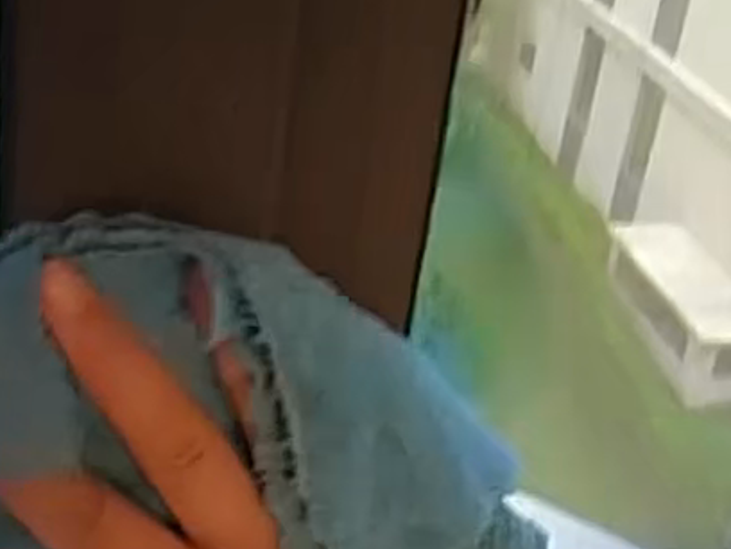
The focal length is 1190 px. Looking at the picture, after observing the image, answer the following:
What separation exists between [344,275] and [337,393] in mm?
32

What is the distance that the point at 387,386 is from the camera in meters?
0.323

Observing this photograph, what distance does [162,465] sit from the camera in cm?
30.1

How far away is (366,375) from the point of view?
1.043ft

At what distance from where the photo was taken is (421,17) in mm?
298

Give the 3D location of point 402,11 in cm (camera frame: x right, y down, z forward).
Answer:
(0.9, -6.5, 29.3)

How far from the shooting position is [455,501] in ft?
1.093

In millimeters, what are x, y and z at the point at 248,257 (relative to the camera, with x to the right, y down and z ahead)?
(-29, -4, 294)

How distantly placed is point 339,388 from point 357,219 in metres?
0.044

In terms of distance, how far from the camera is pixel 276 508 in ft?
1.015

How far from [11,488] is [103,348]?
1.69 inches

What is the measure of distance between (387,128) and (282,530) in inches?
4.22

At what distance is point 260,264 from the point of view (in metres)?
0.295

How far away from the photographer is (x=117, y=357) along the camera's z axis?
29.8 centimetres

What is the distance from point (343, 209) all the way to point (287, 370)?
0.147ft

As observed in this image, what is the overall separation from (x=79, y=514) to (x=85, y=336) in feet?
0.151

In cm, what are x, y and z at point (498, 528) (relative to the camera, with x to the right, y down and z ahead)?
(4.0, 7.7, 37.2)

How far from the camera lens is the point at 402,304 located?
1.120ft
